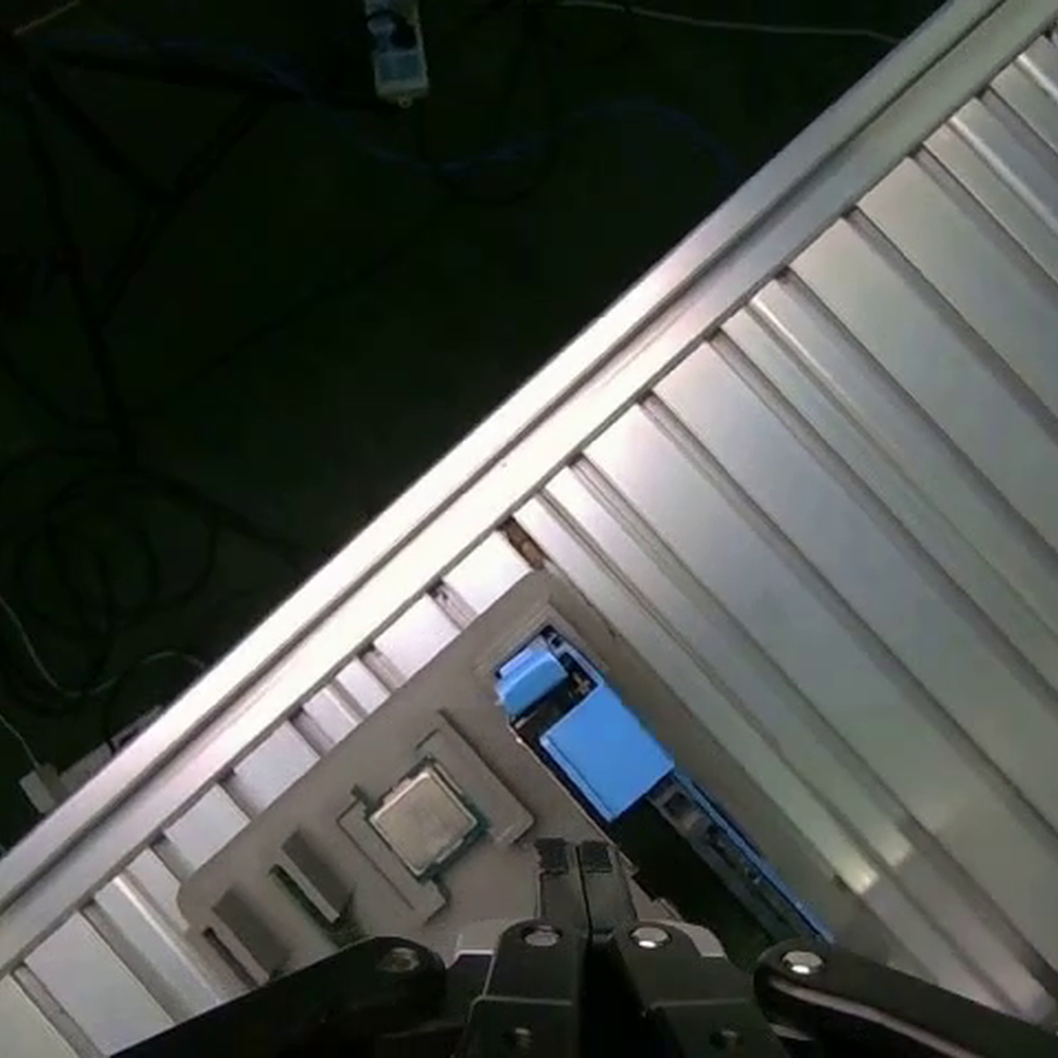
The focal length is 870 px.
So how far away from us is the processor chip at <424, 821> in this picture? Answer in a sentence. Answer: From the lens, the processor chip at <424, 821> is about 13.5 in away.
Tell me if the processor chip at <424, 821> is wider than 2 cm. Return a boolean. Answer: true
